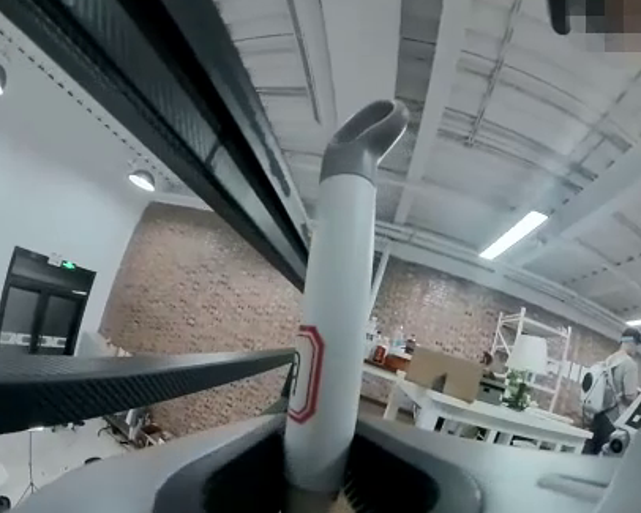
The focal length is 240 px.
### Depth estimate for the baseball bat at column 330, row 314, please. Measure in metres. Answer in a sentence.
The baseball bat at column 330, row 314 is at a depth of 0.077 metres.

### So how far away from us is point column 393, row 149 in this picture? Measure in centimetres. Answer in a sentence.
Point column 393, row 149 appears at a camera distance of 271.9 centimetres.

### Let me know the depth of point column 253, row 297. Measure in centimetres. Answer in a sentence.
From the lens, point column 253, row 297 is about 403.5 centimetres away.

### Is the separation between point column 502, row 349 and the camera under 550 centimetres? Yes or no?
yes

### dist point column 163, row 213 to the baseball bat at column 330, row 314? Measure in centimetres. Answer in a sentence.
As the crow flies, point column 163, row 213 to the baseball bat at column 330, row 314 is 635.5 centimetres.

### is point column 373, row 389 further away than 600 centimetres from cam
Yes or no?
no

